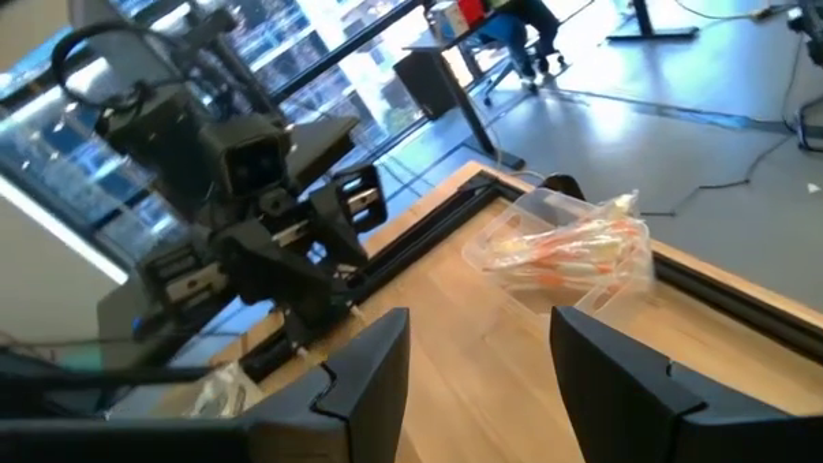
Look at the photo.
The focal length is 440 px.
The black frame rail at (x=799, y=335) right of the gripper? Reply YES or NO.
Answer:
YES
Robot, how far forward along the gripper's axis is the black frame rail at (x=799, y=335) from your fingertips?
Answer:
0.209 metres
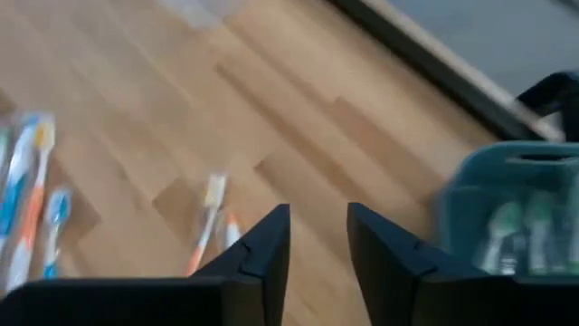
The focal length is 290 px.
The toothbrush at (x=19, y=268) right of the gripper? Reply YES or NO.
Answer:
NO
Robot, how far forward along the gripper's axis is the toothbrush at (x=19, y=268) from your fingertips?
Answer:
0.114 metres
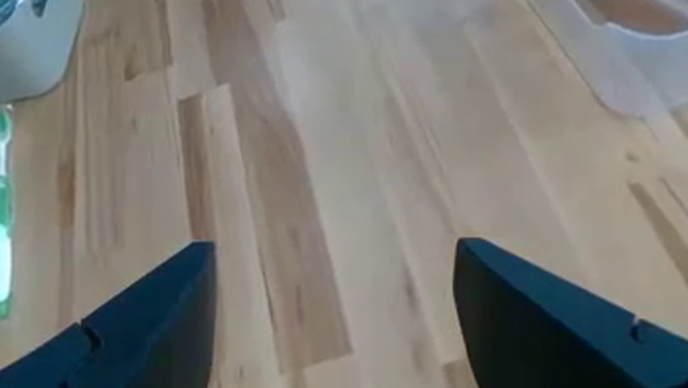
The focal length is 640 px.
The white bin at (x=649, y=70) right of the gripper? Reply YES or NO.
Answer:
YES
Robot, how far forward along the gripper's axis is the white bin at (x=649, y=70) from your fingertips?
Answer:
0.249 metres
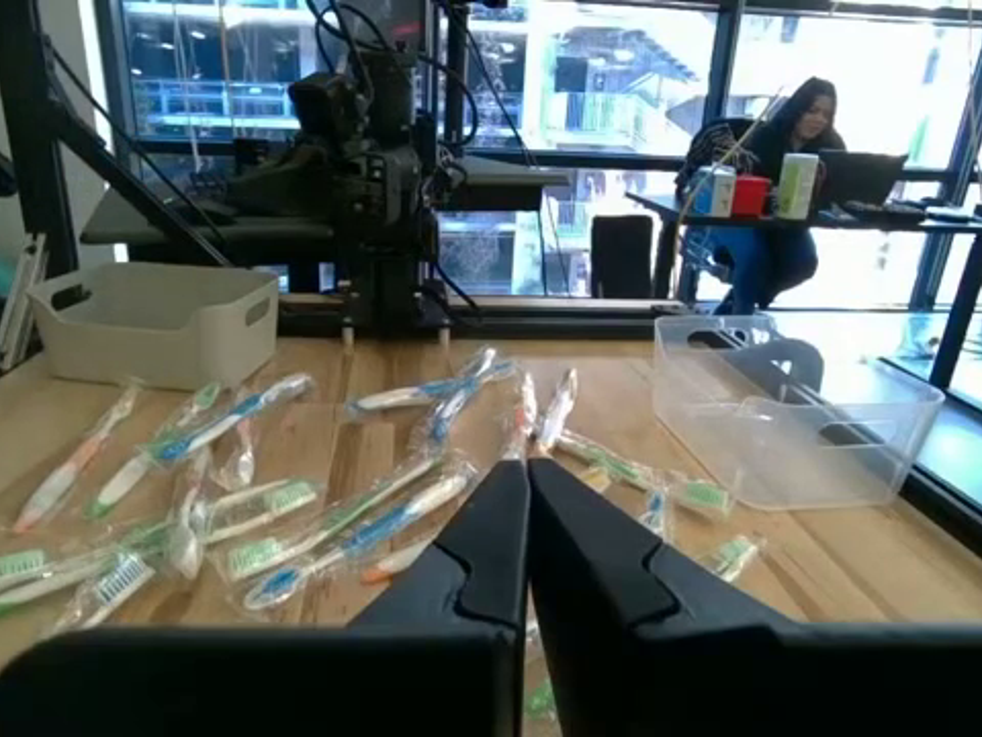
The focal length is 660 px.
The white bin at (x=796, y=451) right of the gripper? Reply YES or NO.
Answer:
YES
Robot, how far forward along the gripper's axis is the white bin at (x=796, y=451) from your fingertips?
Answer:
0.286 metres
